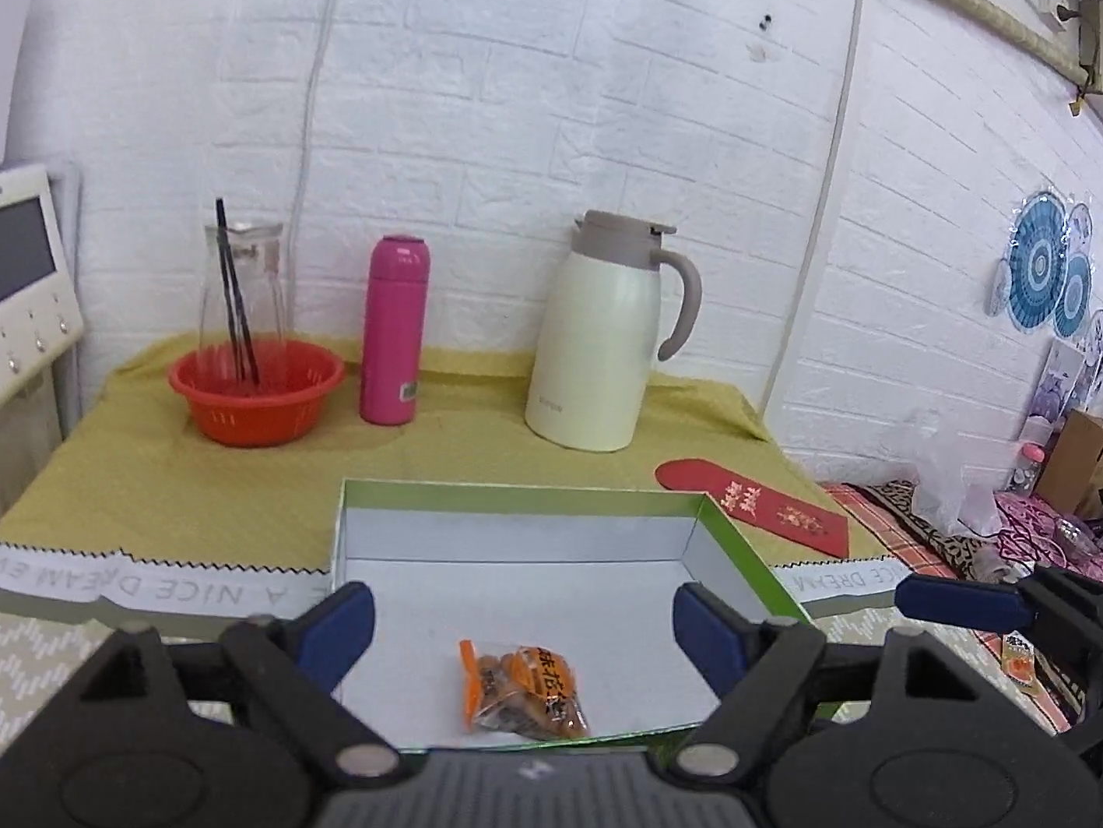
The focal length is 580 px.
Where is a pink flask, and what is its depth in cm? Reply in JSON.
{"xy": [398, 261], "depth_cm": 53.8}
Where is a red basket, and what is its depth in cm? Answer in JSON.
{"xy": [273, 419], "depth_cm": 49.2}
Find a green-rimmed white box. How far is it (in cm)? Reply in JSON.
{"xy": [576, 573], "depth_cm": 43.6}
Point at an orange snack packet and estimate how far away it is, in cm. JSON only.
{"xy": [520, 689], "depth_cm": 27.3}
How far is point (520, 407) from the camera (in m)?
0.700
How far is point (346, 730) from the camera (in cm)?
6.4
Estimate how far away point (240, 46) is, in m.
0.451
